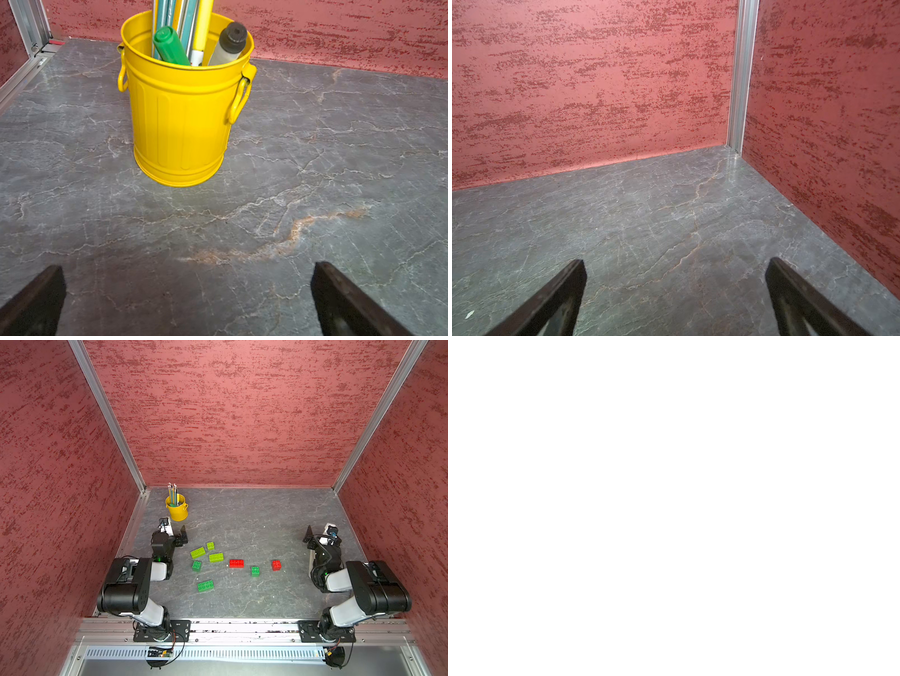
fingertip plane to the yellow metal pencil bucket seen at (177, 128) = 10 cm
